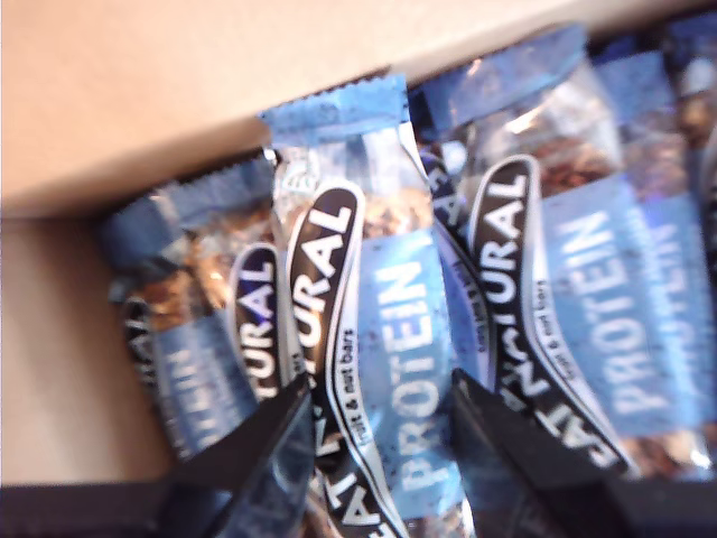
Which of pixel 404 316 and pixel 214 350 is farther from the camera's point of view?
pixel 214 350

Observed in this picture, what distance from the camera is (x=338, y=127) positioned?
113 millimetres

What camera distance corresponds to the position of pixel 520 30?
0.116 meters

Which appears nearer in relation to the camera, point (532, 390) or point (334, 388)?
point (334, 388)

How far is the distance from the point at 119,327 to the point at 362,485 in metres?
0.101

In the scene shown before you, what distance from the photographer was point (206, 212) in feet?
0.475

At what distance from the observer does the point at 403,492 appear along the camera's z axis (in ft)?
0.380

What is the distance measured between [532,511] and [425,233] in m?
0.060

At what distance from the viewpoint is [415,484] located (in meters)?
0.116

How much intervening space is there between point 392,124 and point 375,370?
55 millimetres

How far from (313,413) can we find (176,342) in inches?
2.45

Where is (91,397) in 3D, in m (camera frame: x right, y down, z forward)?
(-0.079, 0.035, 0.147)

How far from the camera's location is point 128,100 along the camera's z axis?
0.352ft

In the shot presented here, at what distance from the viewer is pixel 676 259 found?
0.469 feet

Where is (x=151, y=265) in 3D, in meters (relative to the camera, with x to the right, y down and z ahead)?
(-0.066, -0.003, 0.158)

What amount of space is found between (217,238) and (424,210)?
0.205ft

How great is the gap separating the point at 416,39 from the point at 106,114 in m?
0.067

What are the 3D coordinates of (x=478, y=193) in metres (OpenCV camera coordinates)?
(0.029, -0.021, 0.131)

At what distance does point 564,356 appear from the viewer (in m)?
0.132

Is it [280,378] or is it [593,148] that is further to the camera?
[280,378]

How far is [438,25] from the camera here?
0.350ft
